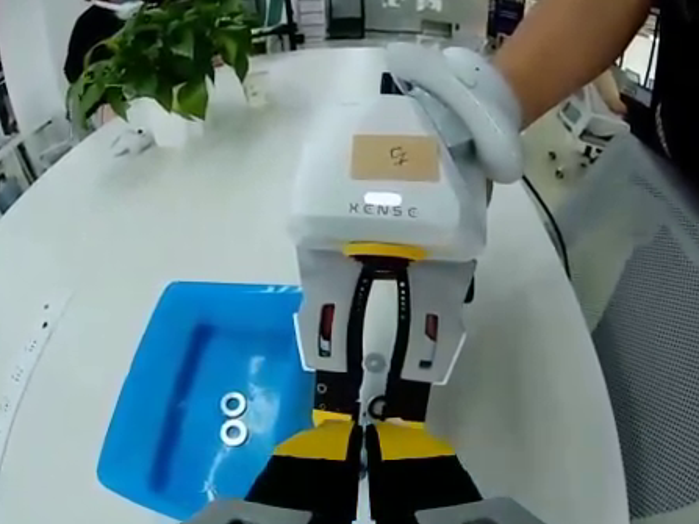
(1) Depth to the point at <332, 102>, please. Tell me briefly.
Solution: I'd estimate 69.4 cm.
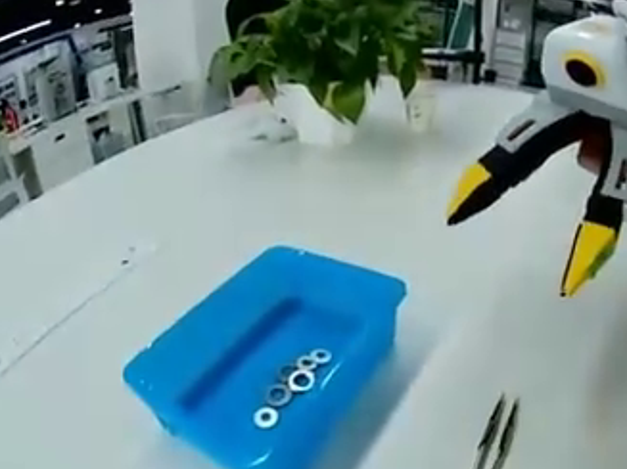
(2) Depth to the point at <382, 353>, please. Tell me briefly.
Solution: I'd estimate 27.3 cm.
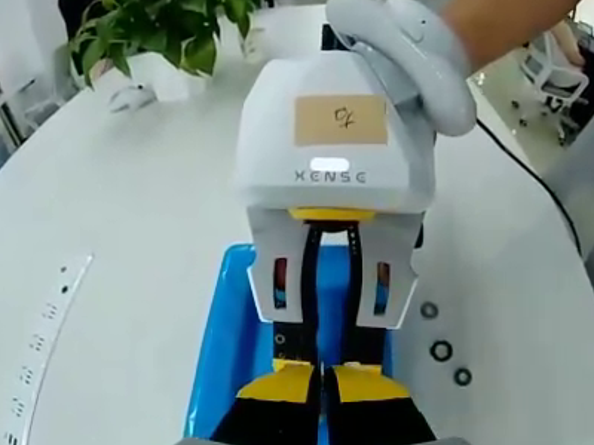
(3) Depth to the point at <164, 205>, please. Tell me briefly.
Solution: I'd estimate 36.3 cm.
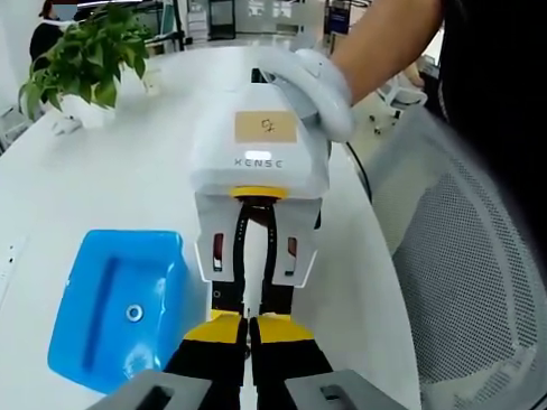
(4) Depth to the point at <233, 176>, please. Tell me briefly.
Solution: I'd estimate 9.4 cm.
